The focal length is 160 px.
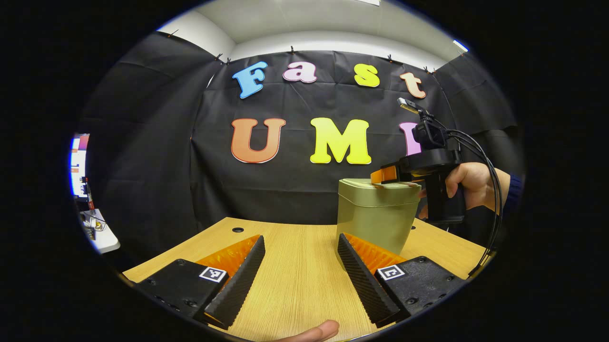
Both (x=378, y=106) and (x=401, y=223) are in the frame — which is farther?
(x=378, y=106)

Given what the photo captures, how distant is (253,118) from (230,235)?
2.180 ft

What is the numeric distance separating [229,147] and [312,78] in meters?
0.667

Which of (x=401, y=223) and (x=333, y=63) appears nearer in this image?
(x=401, y=223)

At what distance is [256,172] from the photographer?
739mm

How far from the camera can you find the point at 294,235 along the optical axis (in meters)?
0.541

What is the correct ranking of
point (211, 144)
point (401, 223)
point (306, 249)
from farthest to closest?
point (211, 144), point (306, 249), point (401, 223)

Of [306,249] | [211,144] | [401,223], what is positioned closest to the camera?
[401,223]

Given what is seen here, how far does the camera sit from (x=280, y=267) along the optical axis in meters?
0.335

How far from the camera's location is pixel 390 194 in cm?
26.7

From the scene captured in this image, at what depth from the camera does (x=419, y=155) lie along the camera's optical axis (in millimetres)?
166

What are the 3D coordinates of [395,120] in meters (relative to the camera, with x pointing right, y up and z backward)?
(0.549, 0.369, -0.733)

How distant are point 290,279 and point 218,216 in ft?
2.079

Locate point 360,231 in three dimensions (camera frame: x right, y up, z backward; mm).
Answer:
(119, -133, -281)

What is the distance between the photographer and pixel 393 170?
0.220 m

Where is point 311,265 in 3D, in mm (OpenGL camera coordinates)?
(23, -281, -348)

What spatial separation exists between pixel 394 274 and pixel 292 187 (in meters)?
0.703

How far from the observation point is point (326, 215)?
758mm

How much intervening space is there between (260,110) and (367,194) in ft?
2.470

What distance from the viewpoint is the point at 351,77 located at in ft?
2.413

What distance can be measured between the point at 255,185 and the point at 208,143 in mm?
367

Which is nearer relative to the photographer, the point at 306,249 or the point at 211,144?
the point at 306,249

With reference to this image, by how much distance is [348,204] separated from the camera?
33.6 cm
